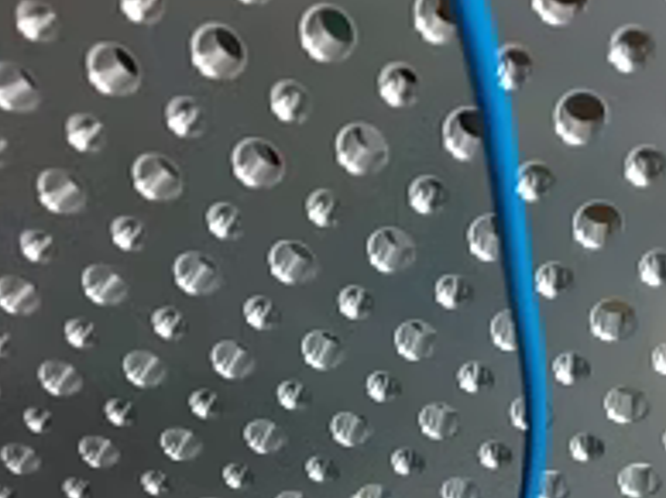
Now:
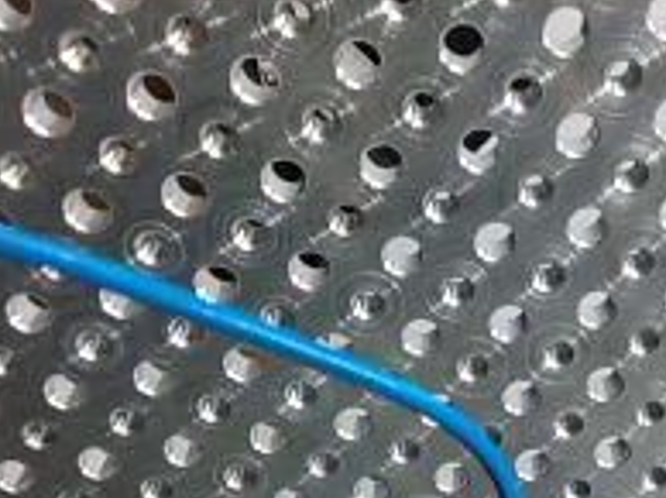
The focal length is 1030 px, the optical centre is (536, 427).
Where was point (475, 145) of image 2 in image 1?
out of view
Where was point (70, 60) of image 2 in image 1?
out of view
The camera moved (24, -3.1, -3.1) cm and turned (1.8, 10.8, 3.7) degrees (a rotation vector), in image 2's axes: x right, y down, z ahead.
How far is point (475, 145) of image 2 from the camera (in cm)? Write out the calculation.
In image 1: out of view, so can't triangulate
Depth by eye ≈ 20.9 cm
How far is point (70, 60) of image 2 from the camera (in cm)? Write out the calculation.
In image 1: out of view, so can't triangulate
Depth by eye ≈ 19.3 cm
